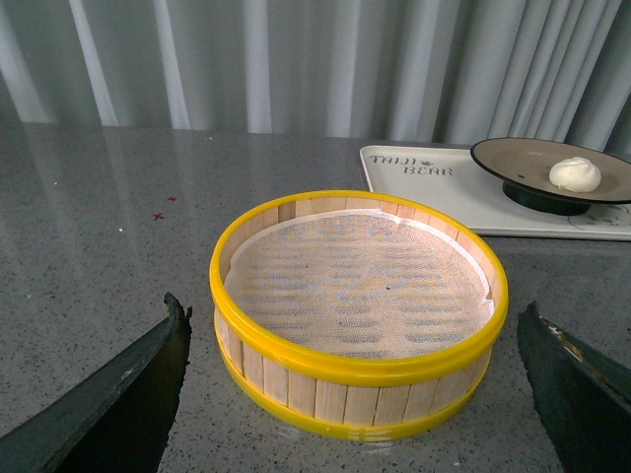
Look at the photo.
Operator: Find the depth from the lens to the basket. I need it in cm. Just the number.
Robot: 21.7
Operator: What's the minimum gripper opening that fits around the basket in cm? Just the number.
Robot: 19.9
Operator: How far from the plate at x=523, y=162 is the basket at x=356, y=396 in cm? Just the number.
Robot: 50.9
